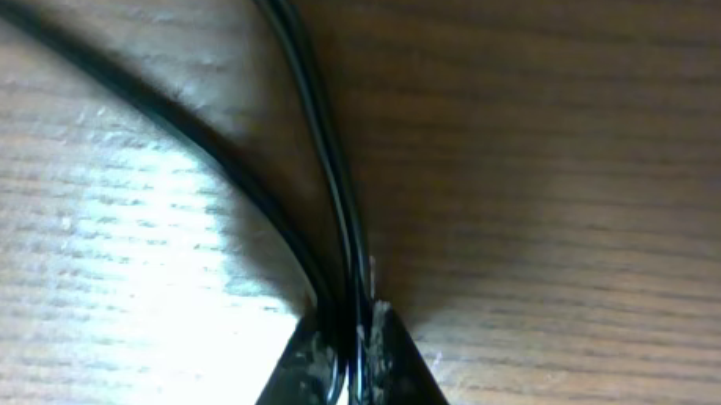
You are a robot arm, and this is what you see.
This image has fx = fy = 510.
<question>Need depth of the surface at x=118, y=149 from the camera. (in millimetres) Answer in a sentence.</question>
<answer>Measured from the camera, the surface at x=118, y=149 is 84 millimetres away.</answer>
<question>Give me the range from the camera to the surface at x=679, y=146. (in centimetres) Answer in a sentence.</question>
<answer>In this image, the depth of the surface at x=679, y=146 is roughly 8.4 centimetres.</answer>
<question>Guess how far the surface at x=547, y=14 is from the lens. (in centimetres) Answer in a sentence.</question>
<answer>In this image, the depth of the surface at x=547, y=14 is roughly 7.6 centimetres.</answer>
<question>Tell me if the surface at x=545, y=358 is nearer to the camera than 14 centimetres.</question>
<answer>Yes</answer>
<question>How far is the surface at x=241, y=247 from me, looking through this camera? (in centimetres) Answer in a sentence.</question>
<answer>Measured from the camera, the surface at x=241, y=247 is 9.1 centimetres away.</answer>
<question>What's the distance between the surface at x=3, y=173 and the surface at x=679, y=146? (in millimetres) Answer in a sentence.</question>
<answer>The straight-line distance between the surface at x=3, y=173 and the surface at x=679, y=146 is 114 millimetres.</answer>
